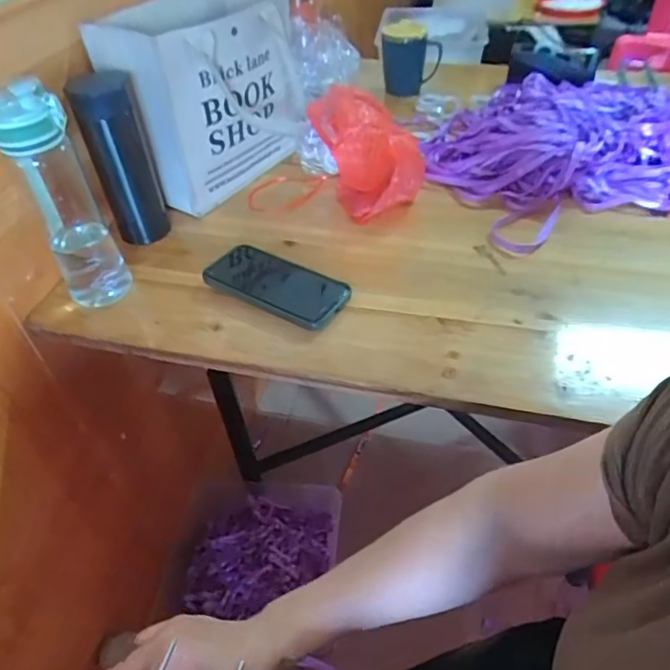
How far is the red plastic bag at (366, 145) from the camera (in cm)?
70.6
